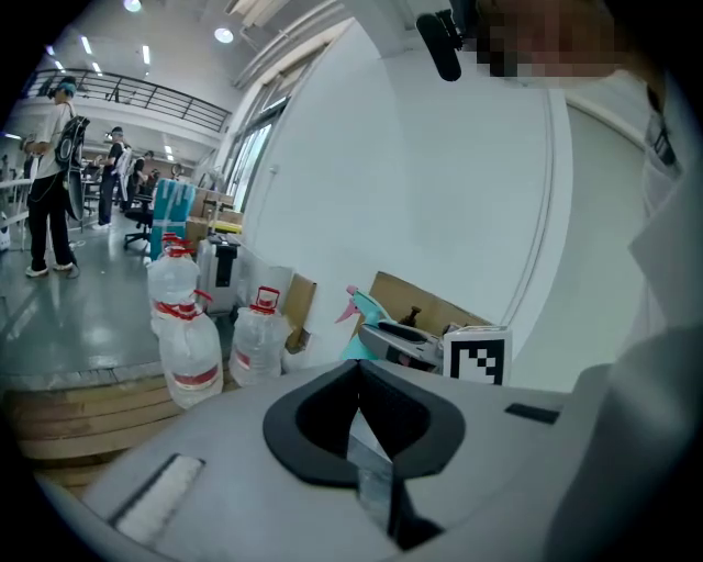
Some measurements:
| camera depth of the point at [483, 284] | 0.56 metres |
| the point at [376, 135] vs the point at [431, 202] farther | the point at [376, 135] |
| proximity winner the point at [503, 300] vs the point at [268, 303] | the point at [503, 300] |
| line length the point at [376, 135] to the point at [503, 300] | 1.07 metres |
